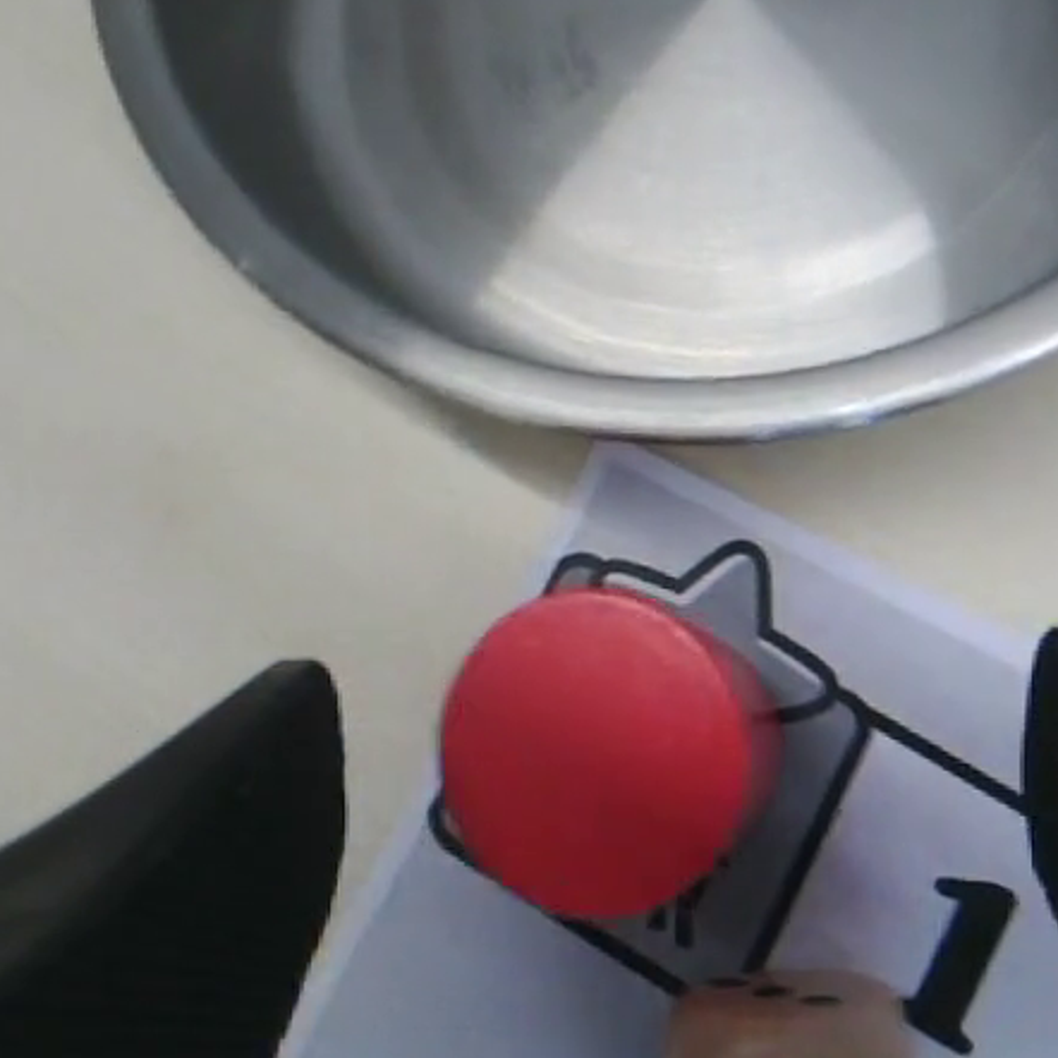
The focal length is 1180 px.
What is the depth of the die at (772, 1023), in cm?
14.6
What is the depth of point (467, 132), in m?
0.200
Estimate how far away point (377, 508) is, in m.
0.192
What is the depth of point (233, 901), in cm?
9.3
